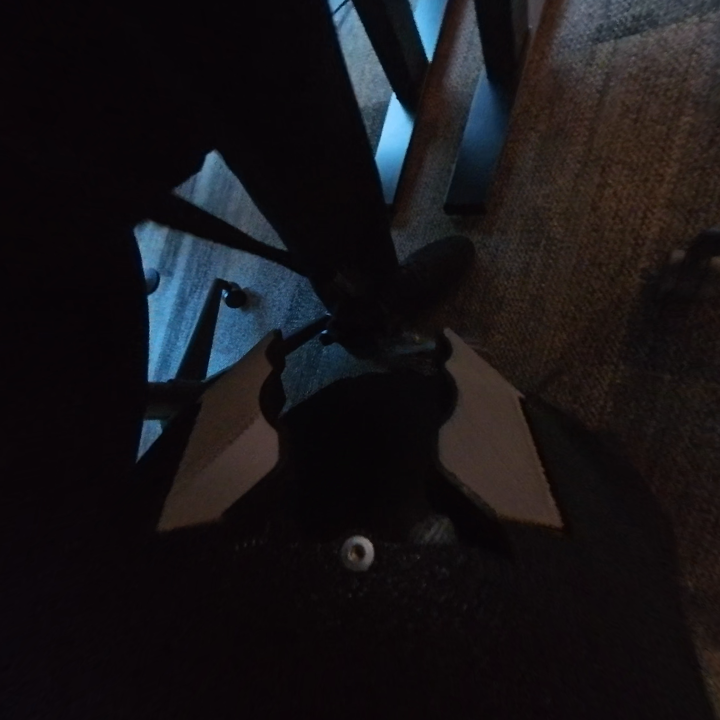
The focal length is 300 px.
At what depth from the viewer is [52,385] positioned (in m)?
0.119

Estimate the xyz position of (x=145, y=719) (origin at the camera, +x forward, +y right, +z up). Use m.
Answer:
(0.036, -0.026, -0.043)

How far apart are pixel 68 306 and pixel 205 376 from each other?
0.624m

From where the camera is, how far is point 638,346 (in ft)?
1.325

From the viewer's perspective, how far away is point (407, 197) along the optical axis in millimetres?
626

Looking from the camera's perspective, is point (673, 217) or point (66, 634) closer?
point (66, 634)

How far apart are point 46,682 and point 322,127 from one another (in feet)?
1.077

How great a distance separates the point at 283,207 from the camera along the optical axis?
12.15 inches

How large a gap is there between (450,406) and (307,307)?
0.671 m

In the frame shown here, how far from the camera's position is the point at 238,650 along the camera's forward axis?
4.1cm

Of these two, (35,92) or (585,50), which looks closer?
(35,92)

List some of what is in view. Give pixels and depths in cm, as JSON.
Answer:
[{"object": "dark shoe", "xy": [436, 257], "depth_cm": 50.3}]

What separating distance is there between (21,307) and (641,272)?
1.971 feet

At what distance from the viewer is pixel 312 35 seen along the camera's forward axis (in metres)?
0.217

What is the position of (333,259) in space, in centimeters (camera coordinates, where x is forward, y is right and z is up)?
(38.3, -3.4, 12.8)

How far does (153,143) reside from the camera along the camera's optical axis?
0.559 feet

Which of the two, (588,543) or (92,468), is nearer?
(588,543)

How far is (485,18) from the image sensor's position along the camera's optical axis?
453 mm
